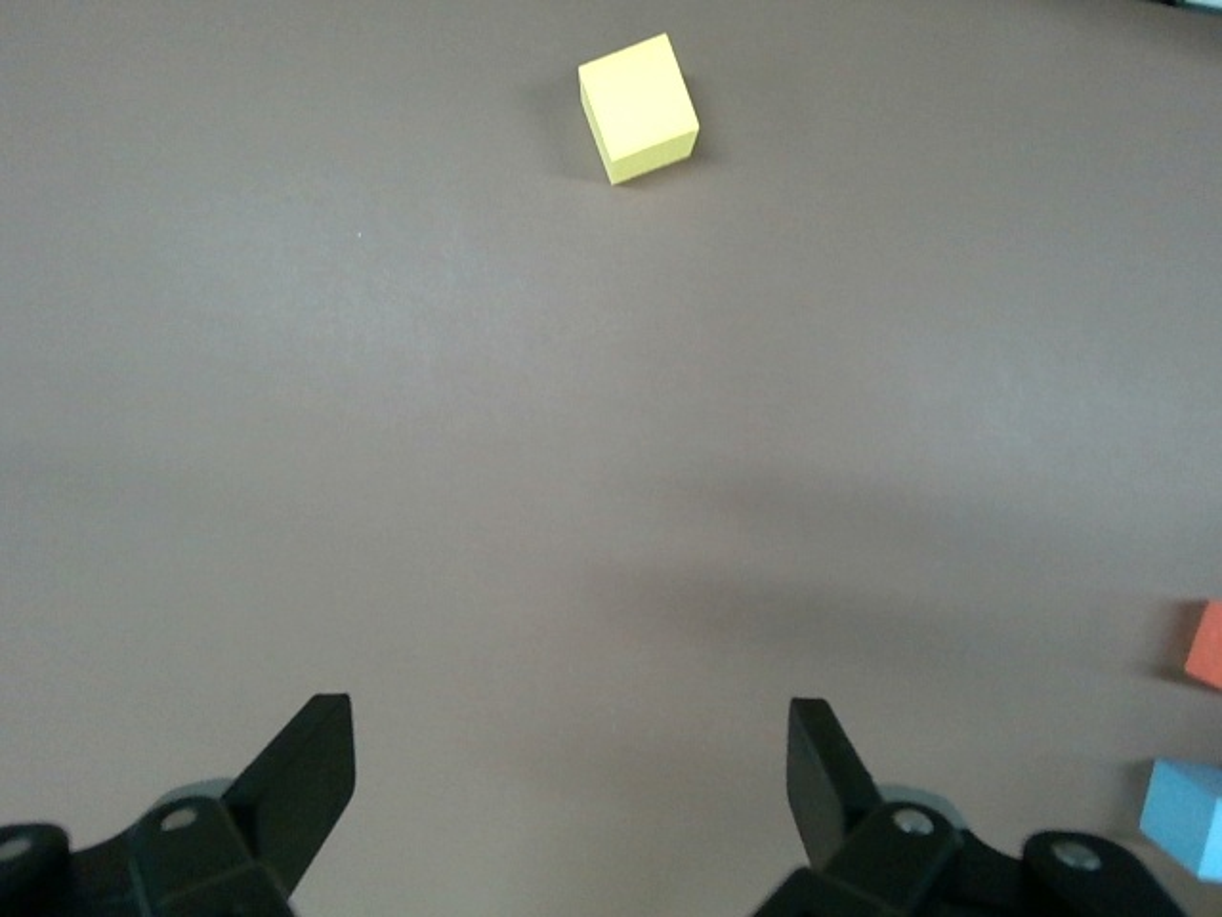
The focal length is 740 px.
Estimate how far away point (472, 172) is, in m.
0.54
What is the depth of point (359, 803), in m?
0.58
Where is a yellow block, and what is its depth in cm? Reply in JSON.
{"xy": [634, 94], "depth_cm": 47.2}
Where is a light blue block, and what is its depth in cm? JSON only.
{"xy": [1180, 816], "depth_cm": 55.5}
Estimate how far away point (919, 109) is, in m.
0.53
